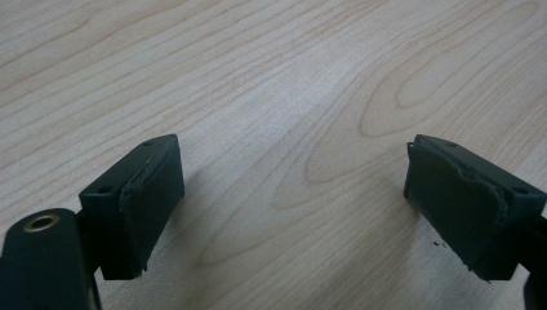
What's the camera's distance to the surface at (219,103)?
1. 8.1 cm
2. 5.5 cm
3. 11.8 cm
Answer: 3
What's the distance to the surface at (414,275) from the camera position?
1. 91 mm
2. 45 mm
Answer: 1
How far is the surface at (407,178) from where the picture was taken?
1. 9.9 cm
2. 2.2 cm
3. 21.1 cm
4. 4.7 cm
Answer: 1
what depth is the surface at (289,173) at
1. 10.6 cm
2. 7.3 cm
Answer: 1
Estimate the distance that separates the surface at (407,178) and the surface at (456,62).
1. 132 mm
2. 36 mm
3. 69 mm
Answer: 3
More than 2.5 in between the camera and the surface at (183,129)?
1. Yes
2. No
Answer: 1
